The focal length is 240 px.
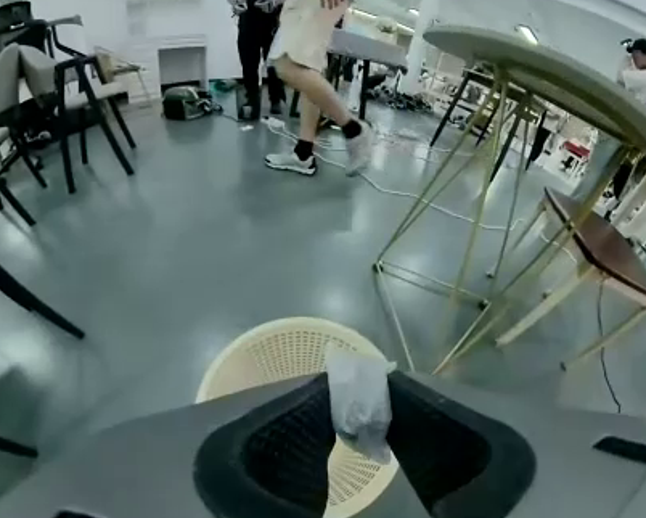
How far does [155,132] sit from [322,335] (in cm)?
216.1

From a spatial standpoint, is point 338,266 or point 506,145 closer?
point 338,266

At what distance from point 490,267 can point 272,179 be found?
1162mm

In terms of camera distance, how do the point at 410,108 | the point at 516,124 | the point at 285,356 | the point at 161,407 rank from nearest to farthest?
the point at 285,356
the point at 161,407
the point at 516,124
the point at 410,108

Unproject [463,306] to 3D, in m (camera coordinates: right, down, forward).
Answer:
(0.501, 0.175, 0.779)

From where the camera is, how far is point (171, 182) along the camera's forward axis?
1.15 meters

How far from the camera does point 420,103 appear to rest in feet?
12.41

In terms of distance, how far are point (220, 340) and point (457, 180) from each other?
1.75 m

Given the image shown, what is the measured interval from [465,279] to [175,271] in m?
1.07

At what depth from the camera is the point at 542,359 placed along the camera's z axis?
0.62 m

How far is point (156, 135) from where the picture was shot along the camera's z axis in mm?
1610

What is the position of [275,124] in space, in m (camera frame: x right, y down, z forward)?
(-0.415, -1.108, 1.877)

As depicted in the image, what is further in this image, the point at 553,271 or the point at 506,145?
the point at 506,145

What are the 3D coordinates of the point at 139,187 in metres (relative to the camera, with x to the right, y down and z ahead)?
(-0.955, -0.357, 1.101)

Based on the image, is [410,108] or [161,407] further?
[410,108]

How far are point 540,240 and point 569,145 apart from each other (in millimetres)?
5610

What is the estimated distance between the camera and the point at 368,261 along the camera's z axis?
2.944 ft

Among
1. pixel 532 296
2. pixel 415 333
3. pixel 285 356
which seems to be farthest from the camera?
pixel 532 296

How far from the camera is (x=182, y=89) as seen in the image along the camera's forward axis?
69.22 inches

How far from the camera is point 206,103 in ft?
6.37

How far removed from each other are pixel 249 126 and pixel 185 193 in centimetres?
107.9

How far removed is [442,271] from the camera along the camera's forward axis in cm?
89.4

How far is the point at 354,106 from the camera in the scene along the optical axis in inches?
113.50
